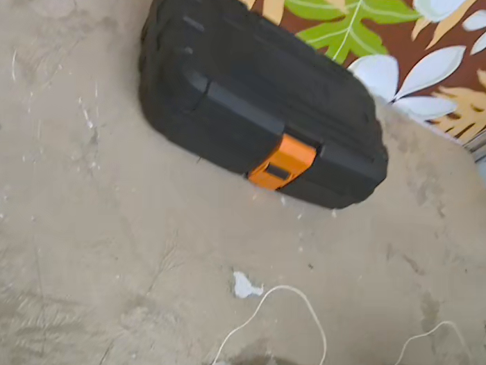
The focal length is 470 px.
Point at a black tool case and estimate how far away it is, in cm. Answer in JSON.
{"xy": [243, 94], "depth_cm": 34.8}
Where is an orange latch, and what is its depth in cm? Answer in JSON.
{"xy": [289, 161], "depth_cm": 38.7}
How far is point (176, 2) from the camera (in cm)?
34.1
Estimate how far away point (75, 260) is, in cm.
28.0
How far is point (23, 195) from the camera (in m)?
0.28
